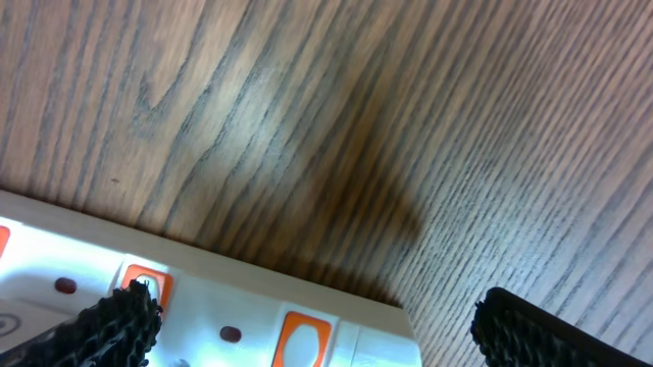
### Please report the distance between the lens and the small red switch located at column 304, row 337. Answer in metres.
0.107

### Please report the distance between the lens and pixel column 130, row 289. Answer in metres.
0.086

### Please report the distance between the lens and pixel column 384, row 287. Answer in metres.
0.126

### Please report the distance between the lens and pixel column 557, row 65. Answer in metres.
0.108

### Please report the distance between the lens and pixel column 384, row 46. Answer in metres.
0.108

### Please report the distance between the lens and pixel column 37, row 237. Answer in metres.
0.106

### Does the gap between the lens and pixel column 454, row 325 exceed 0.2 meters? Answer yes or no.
no

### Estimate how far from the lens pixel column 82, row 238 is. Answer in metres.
0.109

